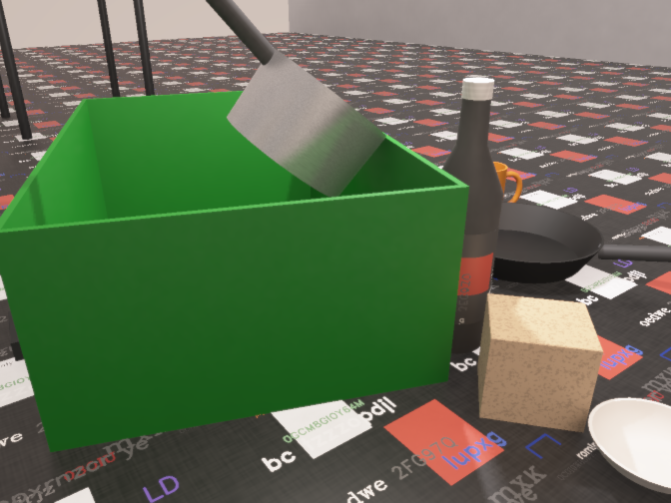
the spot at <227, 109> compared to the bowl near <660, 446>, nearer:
bowl near <660, 446>
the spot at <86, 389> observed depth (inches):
19.4
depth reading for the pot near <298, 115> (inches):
23.3
